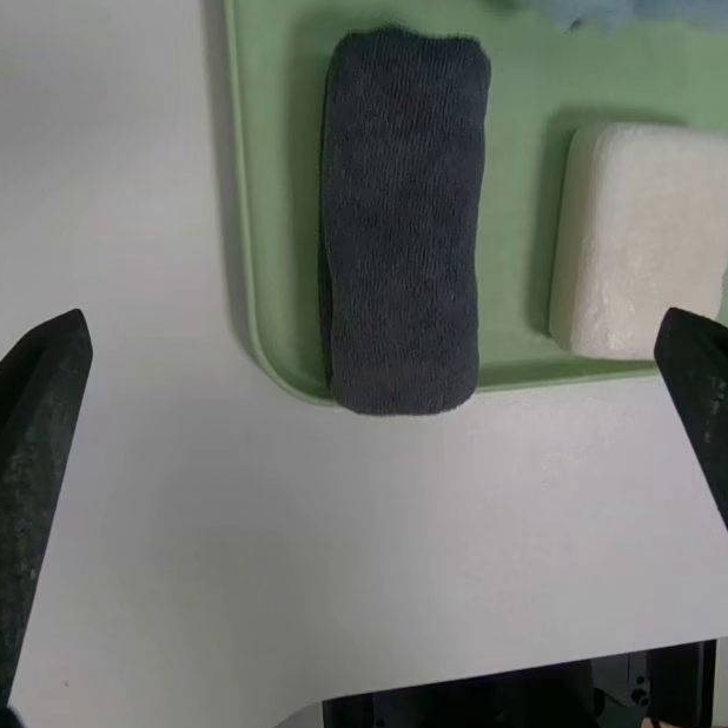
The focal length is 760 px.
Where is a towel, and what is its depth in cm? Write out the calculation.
Pixel: (403, 220)
Opposite edges: (393, 415), (408, 30)
Apparent span = √((408 − 393)² + (415 − 30)²) = 385 px
Actual span ≈ 12.5 cm
Depth = focal length × actual span / apparent span = 760 × 12.5 / 385 = 24.7 cm
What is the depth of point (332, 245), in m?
0.258
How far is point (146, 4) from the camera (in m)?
0.258
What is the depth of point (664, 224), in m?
0.274
